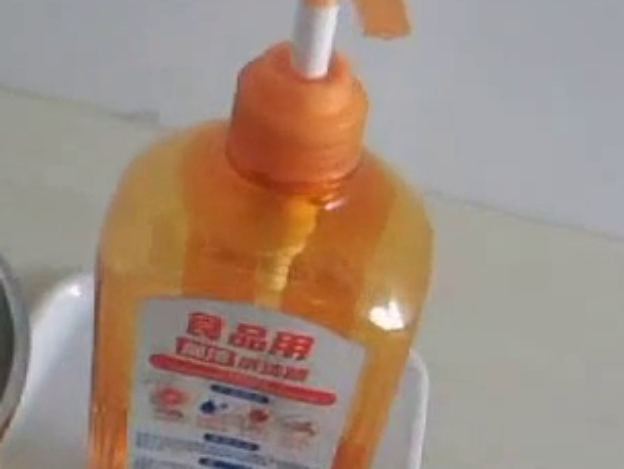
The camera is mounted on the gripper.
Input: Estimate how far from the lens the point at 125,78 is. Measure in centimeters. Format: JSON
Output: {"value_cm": 64.7}
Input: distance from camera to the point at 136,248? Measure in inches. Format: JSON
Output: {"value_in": 11.2}
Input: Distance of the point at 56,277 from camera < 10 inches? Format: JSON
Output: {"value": false}
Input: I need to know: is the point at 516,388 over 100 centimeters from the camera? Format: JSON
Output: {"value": false}
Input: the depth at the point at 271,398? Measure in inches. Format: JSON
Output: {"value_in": 11.8}
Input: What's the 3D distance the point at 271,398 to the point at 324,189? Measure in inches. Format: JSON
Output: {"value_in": 2.6}
